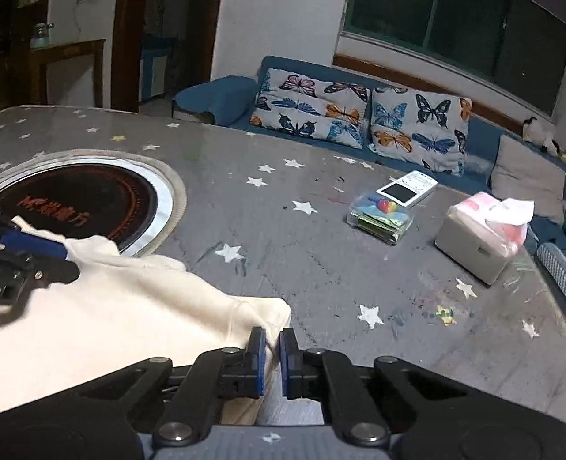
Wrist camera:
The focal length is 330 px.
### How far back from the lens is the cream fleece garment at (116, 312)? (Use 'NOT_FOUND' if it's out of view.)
~0.18 m

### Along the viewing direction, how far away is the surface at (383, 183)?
~0.48 m

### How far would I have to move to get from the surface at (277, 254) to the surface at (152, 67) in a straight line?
~3.43 m

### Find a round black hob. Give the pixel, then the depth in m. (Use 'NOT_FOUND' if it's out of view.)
(85, 201), 0.32 m

